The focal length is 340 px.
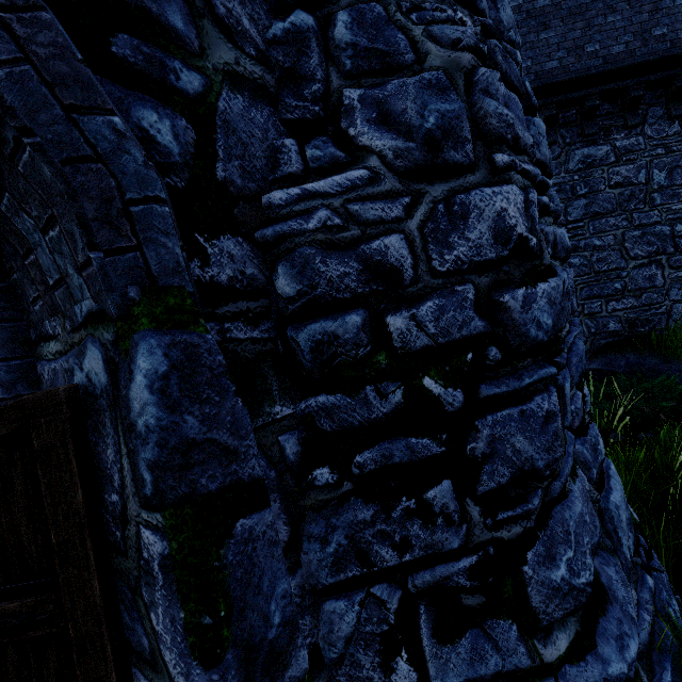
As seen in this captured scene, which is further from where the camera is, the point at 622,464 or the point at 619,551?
the point at 622,464

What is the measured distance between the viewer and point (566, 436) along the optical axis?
2.46 meters

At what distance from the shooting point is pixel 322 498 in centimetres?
168

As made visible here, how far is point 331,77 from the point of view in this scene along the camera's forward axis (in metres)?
1.90

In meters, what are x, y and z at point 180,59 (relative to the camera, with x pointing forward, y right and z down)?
(1.42, -0.67, -1.18)

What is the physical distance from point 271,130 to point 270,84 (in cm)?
27

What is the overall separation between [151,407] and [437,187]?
1.67m

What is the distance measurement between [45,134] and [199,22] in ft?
3.35

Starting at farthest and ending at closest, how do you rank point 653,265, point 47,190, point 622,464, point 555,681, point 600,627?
point 653,265 > point 622,464 > point 600,627 > point 555,681 > point 47,190

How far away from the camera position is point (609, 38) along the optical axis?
821cm

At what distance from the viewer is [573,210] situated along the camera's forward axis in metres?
8.95

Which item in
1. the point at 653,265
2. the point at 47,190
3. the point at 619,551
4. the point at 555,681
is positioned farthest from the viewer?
the point at 653,265

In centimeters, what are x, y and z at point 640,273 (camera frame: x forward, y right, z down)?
(884, 778, -175)

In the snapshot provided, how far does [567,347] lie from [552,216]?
114 centimetres

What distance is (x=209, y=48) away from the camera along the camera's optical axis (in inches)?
60.8

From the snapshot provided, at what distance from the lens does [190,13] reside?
1482 millimetres

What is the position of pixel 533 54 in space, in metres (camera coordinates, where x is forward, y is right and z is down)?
(8.44, 4.76, -7.08)

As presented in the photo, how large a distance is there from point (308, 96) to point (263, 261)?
3.33ft

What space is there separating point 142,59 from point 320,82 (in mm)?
941

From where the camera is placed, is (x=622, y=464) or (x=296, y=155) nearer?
(x=296, y=155)

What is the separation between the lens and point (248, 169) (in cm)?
165

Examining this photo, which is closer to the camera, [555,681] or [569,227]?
[555,681]

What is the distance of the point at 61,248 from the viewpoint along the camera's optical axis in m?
1.17
